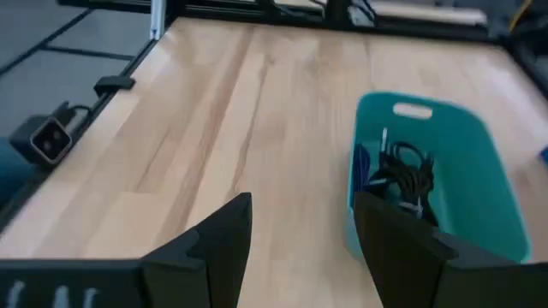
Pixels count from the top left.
- distance, fingertips to the teal bin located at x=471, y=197: 281 mm.
